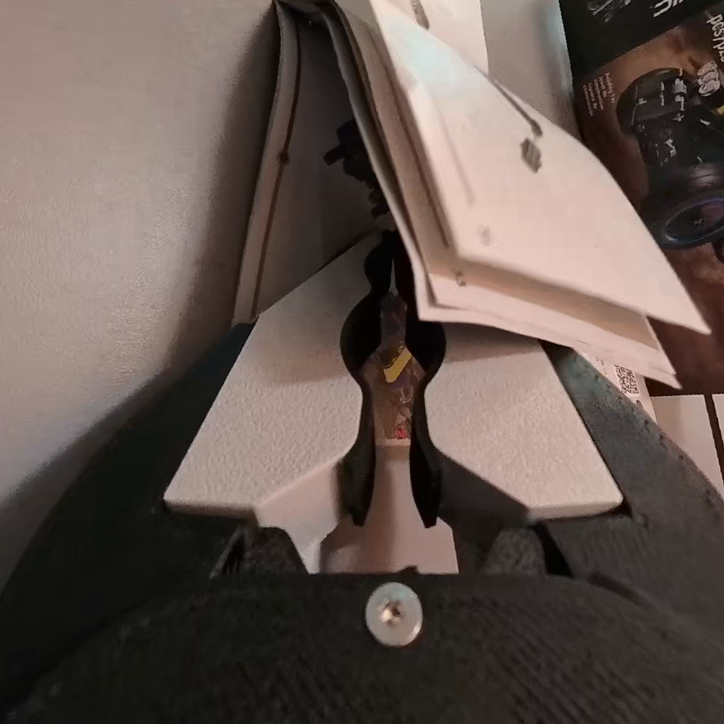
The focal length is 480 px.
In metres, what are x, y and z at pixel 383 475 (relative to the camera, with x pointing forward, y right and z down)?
(0.151, 0.007, 0.031)

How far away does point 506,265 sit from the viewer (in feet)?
0.271

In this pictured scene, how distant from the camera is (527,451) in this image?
7.3 cm

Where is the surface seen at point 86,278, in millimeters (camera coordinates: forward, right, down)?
(104, -58, -19)

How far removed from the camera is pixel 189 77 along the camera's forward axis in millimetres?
119

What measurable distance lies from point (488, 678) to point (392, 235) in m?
0.098

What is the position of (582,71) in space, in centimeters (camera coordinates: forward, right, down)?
(25.5, 13.2, -17.5)

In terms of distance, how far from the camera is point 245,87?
0.129 m

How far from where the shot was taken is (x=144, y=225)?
4.39 inches

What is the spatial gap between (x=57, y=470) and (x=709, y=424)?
387 millimetres

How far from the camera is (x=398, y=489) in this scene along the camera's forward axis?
0.506ft

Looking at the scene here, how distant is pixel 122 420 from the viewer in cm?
10.8

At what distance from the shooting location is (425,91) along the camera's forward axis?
9.3 cm

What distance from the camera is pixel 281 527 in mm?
71
